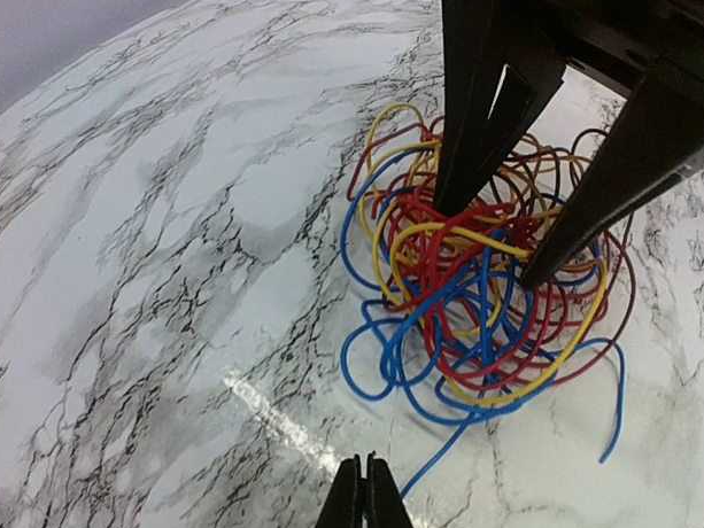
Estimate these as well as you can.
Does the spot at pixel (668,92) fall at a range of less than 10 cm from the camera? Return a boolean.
true
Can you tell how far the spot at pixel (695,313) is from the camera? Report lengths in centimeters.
Roughly 14.0 cm from the viewpoint.
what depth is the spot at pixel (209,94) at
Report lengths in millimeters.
240 mm or so.
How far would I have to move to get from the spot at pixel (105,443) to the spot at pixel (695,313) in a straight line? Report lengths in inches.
Roughly 10.7 in.
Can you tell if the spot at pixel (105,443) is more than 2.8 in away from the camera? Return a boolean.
true
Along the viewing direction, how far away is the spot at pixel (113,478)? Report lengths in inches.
It's roughly 4.4 in from the lens.
